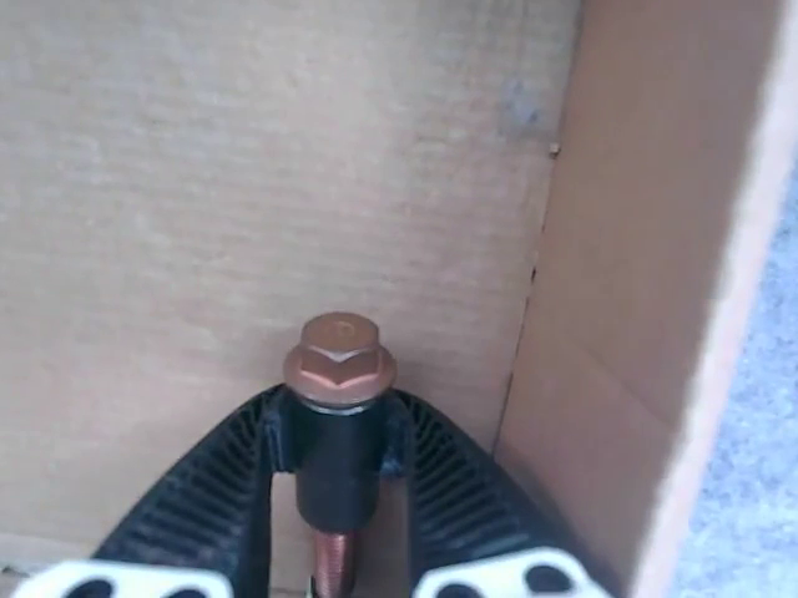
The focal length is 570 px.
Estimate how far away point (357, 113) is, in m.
0.129
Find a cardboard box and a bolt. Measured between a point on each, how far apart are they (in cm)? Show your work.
Cardboard box: at (228, 171), depth ~ 13.4 cm
Bolt: at (339, 368), depth ~ 10.3 cm
Offset in the image plane ~ 5.1 cm
Depth offset = 13.4 - 10.3 = 3.1 cm
Straight-line distance = sqrt(offset in the image plane**2 + depth offset**2) = sqrt(5.1**2 + 3.1**2) = 6.0 cm
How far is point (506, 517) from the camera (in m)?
0.088
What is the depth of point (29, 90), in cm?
13.4
